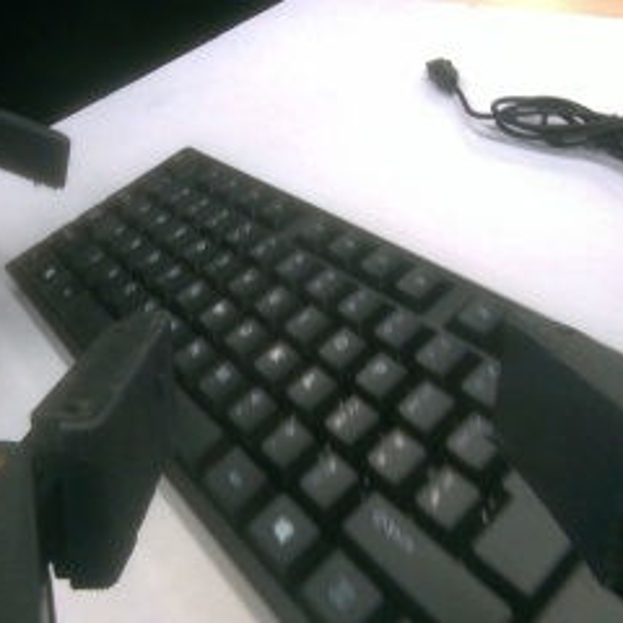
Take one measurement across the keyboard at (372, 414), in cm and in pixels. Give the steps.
True span ≈ 12.6 cm
Endpoints: (215, 538), (513, 304)
Span in pixels = √((513 − 215)² + (538 − 304)²) = 379 px
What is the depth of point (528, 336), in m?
0.089
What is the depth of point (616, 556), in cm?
7.0
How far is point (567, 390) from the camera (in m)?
0.080
